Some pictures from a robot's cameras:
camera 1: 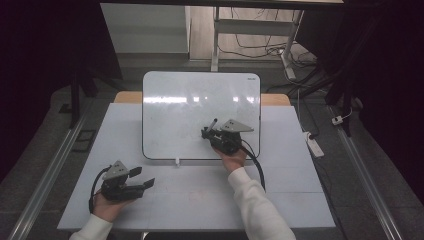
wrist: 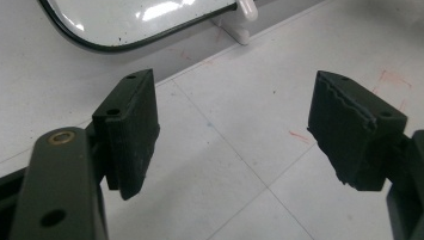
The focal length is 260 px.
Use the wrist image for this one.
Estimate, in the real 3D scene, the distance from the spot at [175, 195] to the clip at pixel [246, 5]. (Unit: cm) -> 13.6cm
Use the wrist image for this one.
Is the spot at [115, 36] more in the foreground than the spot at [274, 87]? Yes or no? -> Yes
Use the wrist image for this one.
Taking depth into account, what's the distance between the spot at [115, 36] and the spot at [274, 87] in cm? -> 11.0cm
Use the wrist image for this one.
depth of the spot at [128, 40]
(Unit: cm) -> 14.8cm
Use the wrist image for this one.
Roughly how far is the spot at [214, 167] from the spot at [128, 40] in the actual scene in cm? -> 8.7cm
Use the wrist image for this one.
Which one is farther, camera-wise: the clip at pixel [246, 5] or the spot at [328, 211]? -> The clip at pixel [246, 5]
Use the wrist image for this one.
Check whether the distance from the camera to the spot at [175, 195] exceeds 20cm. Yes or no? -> No
